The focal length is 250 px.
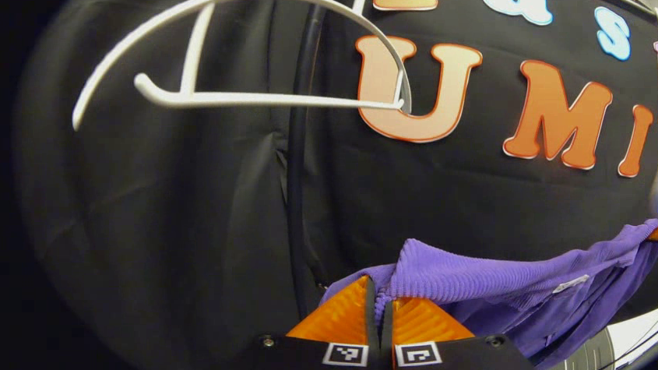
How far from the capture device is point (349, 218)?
828mm

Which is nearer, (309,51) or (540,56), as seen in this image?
(309,51)

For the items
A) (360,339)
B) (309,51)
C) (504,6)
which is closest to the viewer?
(360,339)

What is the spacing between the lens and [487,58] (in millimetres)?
471

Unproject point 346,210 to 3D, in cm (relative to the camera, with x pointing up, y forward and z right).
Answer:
(-9.7, 82.1, 5.7)

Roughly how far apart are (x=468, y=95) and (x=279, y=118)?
531 millimetres

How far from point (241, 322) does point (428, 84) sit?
95.8 cm

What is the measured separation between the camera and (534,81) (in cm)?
43.4

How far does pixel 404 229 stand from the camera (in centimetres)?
75.8

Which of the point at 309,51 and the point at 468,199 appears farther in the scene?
the point at 468,199

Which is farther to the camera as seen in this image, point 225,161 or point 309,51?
point 225,161

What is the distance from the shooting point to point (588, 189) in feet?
1.481

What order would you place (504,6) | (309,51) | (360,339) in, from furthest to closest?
(504,6) → (309,51) → (360,339)

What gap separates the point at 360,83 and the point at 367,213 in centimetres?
45.1

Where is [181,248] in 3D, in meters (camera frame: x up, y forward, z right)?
(-0.159, 0.456, -0.324)

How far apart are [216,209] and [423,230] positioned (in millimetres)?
597

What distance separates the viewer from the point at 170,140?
407mm

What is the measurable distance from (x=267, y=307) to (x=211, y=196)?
0.478 m

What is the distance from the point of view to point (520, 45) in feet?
1.358

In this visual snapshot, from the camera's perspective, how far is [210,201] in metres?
0.533

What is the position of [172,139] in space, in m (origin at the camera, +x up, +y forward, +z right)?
(0.087, 0.413, -0.314)

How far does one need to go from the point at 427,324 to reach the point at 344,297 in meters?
0.046

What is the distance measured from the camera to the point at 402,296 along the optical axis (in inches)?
4.44
